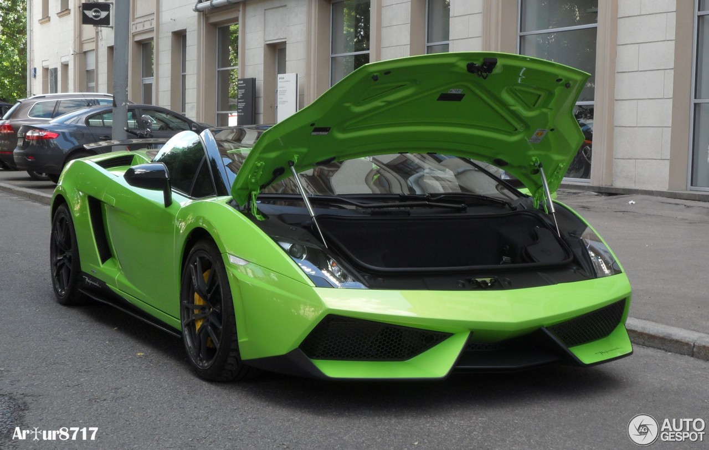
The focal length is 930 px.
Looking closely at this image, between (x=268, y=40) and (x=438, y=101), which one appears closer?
(x=438, y=101)

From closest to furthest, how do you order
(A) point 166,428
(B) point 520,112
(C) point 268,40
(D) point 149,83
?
(A) point 166,428 → (B) point 520,112 → (C) point 268,40 → (D) point 149,83

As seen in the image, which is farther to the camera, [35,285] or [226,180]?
[35,285]

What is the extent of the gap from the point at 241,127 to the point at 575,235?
6.90 ft

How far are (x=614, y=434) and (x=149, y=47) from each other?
26.9 meters

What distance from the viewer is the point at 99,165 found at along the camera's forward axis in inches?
234

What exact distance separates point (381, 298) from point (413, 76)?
3.18 feet

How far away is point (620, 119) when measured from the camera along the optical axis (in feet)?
43.1

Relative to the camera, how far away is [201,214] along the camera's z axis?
4371mm

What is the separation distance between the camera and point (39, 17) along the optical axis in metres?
38.4

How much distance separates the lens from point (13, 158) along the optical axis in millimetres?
17234

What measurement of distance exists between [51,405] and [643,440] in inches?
96.0

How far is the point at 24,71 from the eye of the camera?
4784cm

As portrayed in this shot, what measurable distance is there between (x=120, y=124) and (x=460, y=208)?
29.9 feet

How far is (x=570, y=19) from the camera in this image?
1439 centimetres

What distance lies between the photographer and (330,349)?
384cm

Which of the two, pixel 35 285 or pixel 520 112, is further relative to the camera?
pixel 35 285

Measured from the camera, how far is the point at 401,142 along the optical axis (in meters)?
4.58

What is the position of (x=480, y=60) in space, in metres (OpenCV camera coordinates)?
(0.54, -0.71, 3.99)

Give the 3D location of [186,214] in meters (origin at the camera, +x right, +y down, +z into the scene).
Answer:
(-0.82, -0.05, 4.54)

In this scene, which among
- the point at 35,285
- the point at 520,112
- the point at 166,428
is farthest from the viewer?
the point at 35,285

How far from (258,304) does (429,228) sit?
1193 millimetres

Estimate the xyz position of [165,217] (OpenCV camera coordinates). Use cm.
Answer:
(-98, -4, 479)
